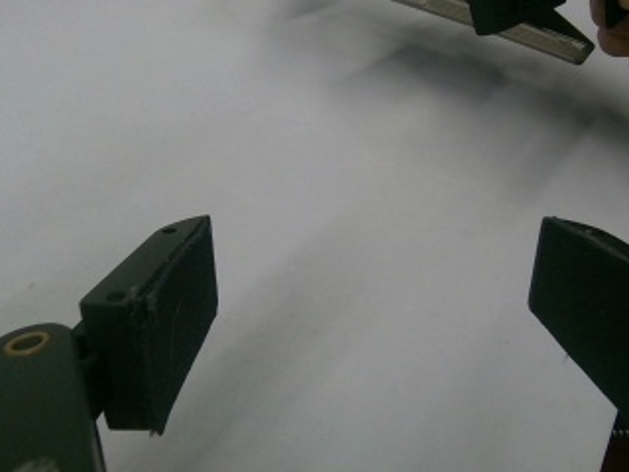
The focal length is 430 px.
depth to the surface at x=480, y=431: 15.2 centimetres
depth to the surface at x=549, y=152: 25.0 centimetres
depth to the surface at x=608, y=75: 31.9 centimetres
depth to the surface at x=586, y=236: 8.4 centimetres
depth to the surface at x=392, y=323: 16.5 centimetres
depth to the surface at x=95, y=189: 16.1 centimetres
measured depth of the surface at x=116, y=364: 6.3 centimetres
